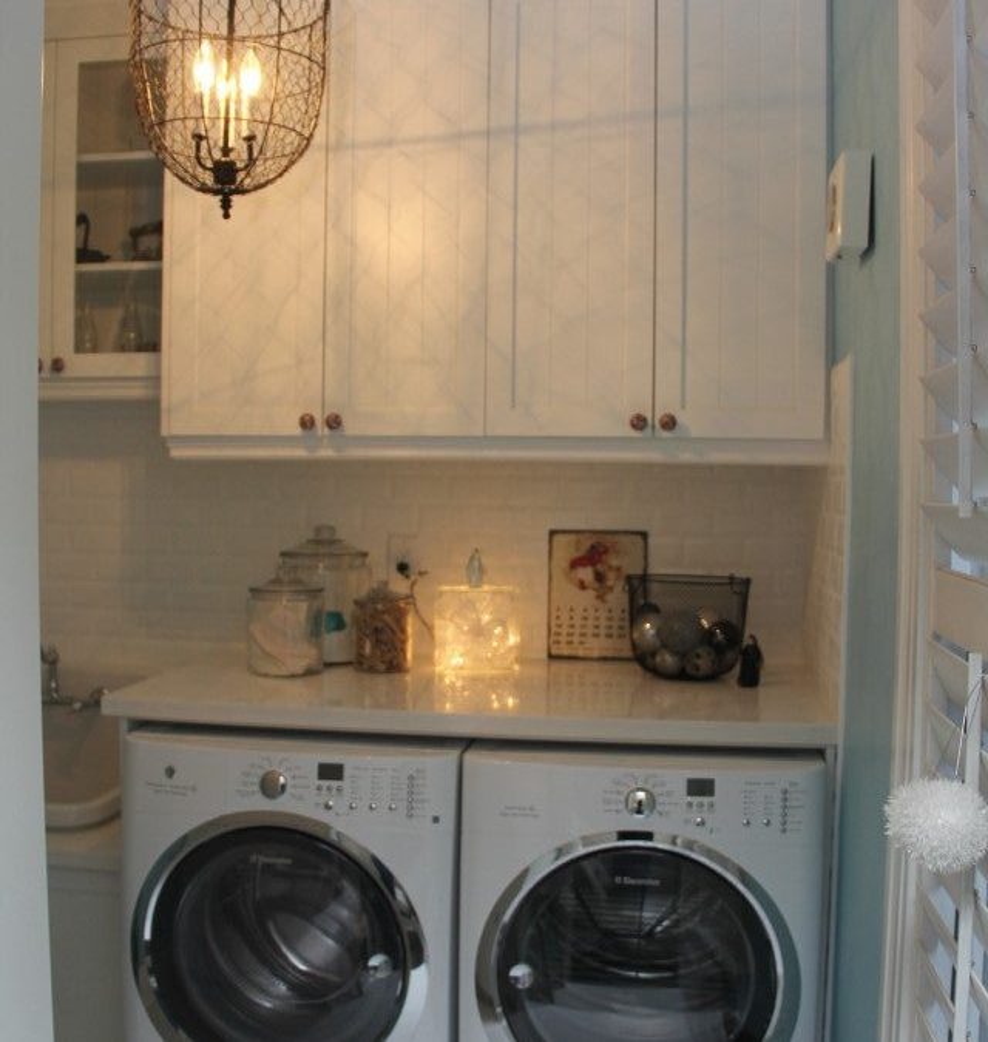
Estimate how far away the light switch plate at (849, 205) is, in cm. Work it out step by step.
Opposite edges: (850, 149), (848, 260)
True size ~ 18.1 cm
Size in pixels = sqrt((850 - 848)**2 + (260 - 149)**2) = 111 px
Focal length ~ 1090 px
Depth = focal length * true size / size in pixels = 1090 * 18.1 / 111 = 177.7 cm
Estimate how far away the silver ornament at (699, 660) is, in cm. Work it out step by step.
Opposite edges: (701, 645), (701, 681)
True size ~ 7.7 cm
Size in pixels = 681 - 645 = 36 px
Depth = focal length * true size / size in pixels = 1090 * 7.7 / 36 = 233.1 cm
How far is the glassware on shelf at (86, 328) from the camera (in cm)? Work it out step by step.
Opposite edges: (86, 304), (86, 353)
True size ~ 11.4 cm
Size in pixels = 353 - 304 = 49 px
Depth = focal length * true size / size in pixels = 1090 * 11.4 / 49 = 253.6 cm
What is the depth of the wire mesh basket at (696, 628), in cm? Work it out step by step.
Opposite edges: (629, 625), (746, 625)
True size ~ 25.3 cm
Size in pixels = 746 - 629 = 117 px
Depth = focal length * true size / size in pixels = 1090 * 25.3 / 117 = 235.7 cm
